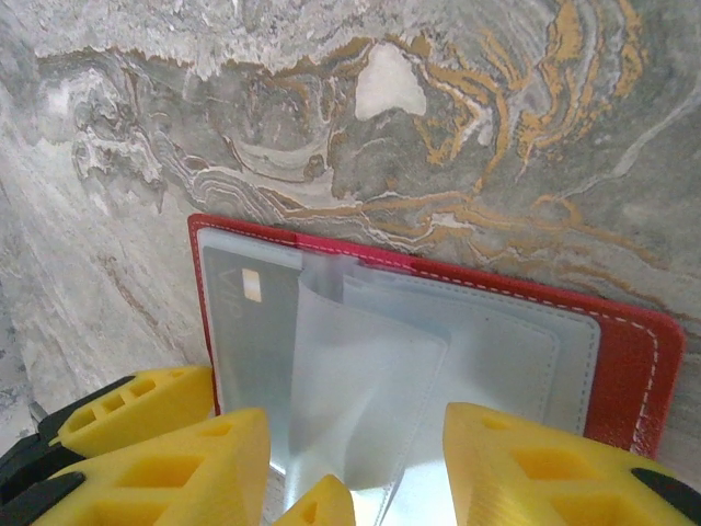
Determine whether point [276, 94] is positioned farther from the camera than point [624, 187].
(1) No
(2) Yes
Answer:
(2)
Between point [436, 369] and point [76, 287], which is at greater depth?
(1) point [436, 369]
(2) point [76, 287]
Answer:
(2)
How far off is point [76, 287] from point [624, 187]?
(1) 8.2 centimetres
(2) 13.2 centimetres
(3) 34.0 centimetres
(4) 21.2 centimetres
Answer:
(3)
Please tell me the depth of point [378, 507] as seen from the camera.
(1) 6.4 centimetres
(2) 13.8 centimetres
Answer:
(2)
